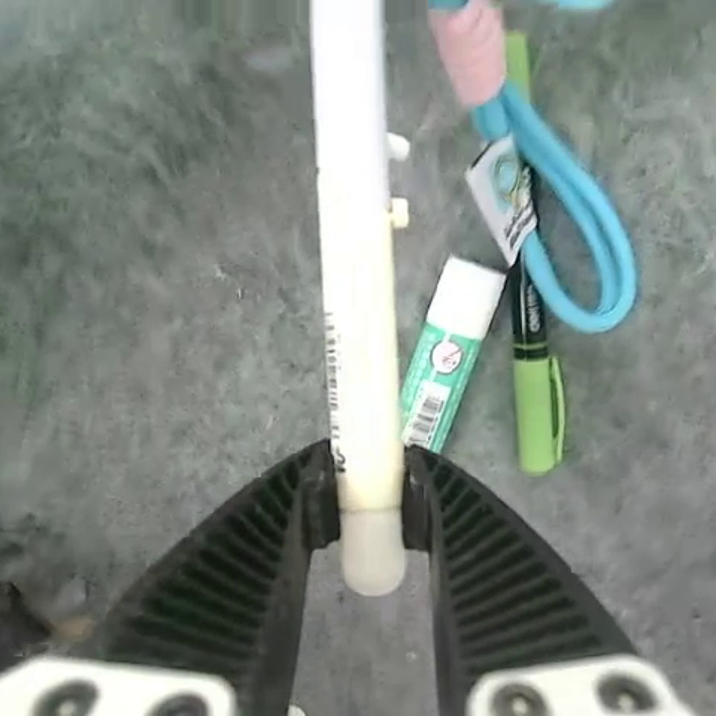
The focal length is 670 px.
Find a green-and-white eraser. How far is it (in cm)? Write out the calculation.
Location: (449, 357)
Endpoints: (417, 345), (473, 365)
Size in pixels = sqrt((473 - 417)**2 + (365 - 345)**2) = 59 px
Physical size ~ 1.9 cm
Distance = focal length * physical size / size in pixels = 670 * 1.9 / 59 = 21.6 cm
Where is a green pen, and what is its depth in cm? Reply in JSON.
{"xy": [534, 366], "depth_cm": 22.3}
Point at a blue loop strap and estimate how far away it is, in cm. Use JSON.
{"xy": [581, 220], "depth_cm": 21.8}
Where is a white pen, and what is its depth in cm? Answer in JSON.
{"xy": [355, 254], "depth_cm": 12.5}
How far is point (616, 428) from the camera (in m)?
0.241
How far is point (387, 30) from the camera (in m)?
0.210
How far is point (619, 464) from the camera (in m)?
0.244
